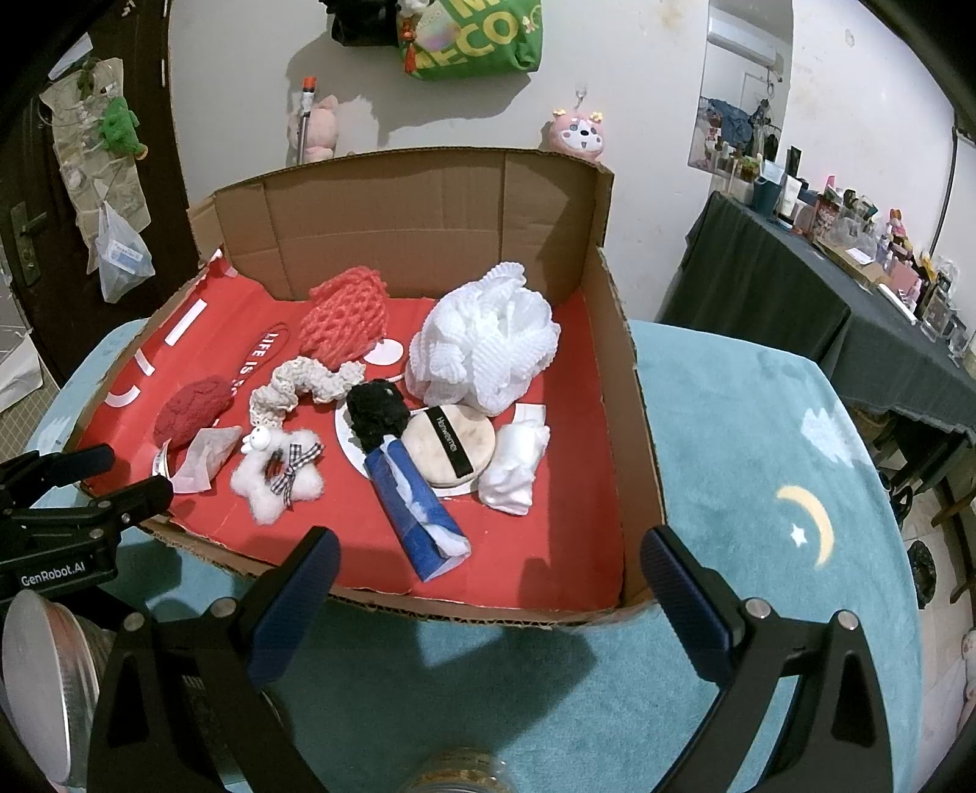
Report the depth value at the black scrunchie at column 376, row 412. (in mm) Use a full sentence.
Seen from the camera, the black scrunchie at column 376, row 412 lies at a depth of 196 mm.
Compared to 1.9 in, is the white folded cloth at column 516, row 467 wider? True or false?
false
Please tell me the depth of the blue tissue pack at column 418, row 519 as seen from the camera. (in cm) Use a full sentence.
Along the camera's viewing axis, the blue tissue pack at column 418, row 519 is 17 cm out.
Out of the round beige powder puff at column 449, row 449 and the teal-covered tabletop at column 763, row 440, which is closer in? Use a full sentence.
Checking the round beige powder puff at column 449, row 449 against the teal-covered tabletop at column 763, row 440, the one with less depth is the round beige powder puff.
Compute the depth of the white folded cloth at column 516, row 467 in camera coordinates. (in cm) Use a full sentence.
The estimated depth of the white folded cloth at column 516, row 467 from the camera is 19 cm.
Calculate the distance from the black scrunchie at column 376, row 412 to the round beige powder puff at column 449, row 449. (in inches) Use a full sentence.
The actual distance between the black scrunchie at column 376, row 412 and the round beige powder puff at column 449, row 449 is close to 2 in.
